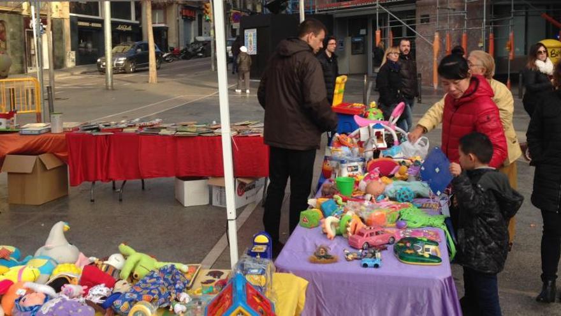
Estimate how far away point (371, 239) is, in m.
3.54
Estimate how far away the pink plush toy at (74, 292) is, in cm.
320.7
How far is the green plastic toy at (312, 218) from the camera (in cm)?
390.8
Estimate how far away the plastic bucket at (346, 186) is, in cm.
451.2
